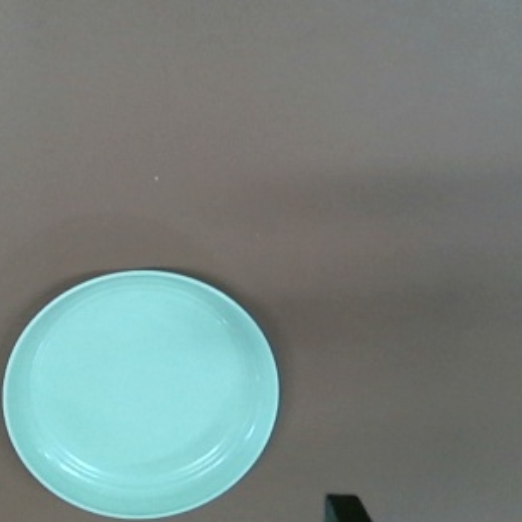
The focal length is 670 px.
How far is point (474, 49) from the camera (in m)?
0.45
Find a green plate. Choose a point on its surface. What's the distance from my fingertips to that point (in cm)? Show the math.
Where the fingertips would meet: pixel (134, 509), depth ≈ 16.4 cm
Green plate: pixel (142, 388), depth ≈ 50.2 cm
Forward = object depth - fingertip depth = 50.2 - 16.4 = 33.8 cm
Right of the fingertips ≈ -1.6 cm
Down from the fingertips ≈ 3.2 cm
Distance = sqrt(forward^2 + right^2 + down^2) = sqrt(33.8^2 + (-1.6)^2 + 3.2^2) = 34.0 cm
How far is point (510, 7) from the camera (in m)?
0.44
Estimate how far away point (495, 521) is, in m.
0.56
